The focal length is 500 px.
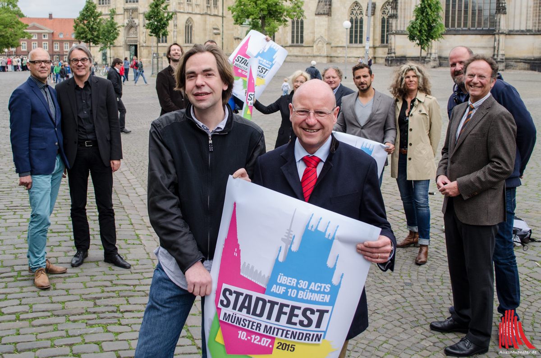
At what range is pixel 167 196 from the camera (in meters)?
2.43

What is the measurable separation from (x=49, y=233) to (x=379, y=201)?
511 centimetres

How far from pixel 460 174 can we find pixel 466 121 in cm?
41

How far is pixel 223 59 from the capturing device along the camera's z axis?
264 centimetres

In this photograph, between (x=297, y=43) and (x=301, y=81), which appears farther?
(x=297, y=43)

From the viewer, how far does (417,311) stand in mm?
4520

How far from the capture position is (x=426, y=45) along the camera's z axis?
4191 centimetres

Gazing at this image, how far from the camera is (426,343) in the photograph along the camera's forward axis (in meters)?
3.97

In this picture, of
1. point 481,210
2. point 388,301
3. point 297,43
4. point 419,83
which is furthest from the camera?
point 297,43

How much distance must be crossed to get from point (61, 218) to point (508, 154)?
19.1ft

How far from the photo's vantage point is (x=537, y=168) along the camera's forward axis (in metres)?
10.4

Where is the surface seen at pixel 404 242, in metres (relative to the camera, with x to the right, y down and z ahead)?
(1.67, 0.80, 6.22)

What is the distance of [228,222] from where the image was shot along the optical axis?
239 centimetres

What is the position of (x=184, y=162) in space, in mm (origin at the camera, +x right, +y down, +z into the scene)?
(-431, -83, 2490)

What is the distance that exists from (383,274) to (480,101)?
7.62 feet

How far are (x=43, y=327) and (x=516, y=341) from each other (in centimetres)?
375

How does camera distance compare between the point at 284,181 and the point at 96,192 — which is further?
the point at 96,192

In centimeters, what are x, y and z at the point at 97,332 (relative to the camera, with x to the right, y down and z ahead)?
(-136, 120, 392)

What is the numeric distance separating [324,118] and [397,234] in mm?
4564

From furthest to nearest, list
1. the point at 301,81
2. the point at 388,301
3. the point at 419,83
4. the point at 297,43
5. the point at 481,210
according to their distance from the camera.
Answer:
1. the point at 297,43
2. the point at 301,81
3. the point at 419,83
4. the point at 388,301
5. the point at 481,210

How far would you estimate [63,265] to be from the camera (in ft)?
17.5

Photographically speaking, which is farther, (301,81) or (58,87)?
(301,81)

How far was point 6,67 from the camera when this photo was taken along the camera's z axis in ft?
194
